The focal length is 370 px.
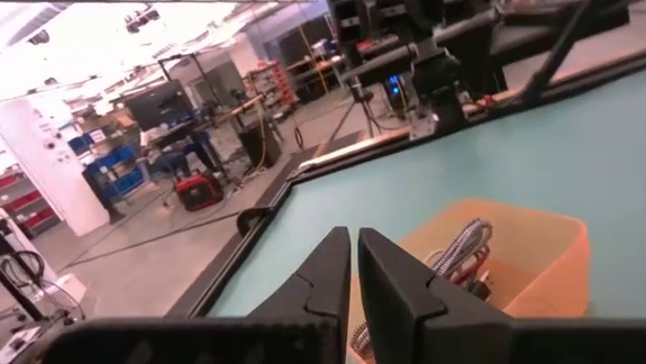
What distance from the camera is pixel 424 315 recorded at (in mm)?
59

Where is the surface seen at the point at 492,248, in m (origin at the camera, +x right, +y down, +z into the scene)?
(0.170, 0.067, 0.365)

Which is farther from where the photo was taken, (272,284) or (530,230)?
(272,284)

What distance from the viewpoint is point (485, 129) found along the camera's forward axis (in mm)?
829

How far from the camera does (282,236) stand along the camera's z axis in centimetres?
72.2

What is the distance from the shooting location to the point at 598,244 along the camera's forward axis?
379 mm

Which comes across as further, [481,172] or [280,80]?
[280,80]

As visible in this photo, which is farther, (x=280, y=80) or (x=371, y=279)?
(x=280, y=80)

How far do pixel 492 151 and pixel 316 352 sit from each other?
75.5 centimetres

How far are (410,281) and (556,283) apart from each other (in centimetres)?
24.9

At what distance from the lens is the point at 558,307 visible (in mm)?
270

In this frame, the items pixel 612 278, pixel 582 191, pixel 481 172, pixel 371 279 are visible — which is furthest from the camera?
pixel 481 172

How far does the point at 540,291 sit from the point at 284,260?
437 mm

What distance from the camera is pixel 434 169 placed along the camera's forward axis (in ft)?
2.424

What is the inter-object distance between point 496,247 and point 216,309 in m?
0.417

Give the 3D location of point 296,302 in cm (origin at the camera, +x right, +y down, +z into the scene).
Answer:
(-0.5, 2.1, 6.3)

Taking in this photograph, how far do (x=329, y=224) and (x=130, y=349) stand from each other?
26.06 inches

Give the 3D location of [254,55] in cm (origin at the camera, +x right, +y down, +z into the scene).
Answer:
(-99.2, -183.1, 524.3)

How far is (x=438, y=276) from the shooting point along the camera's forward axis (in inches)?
2.87

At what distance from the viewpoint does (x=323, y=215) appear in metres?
0.746

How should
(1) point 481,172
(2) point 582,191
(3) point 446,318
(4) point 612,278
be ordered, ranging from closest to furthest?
(3) point 446,318 < (4) point 612,278 < (2) point 582,191 < (1) point 481,172

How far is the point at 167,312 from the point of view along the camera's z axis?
2323 mm
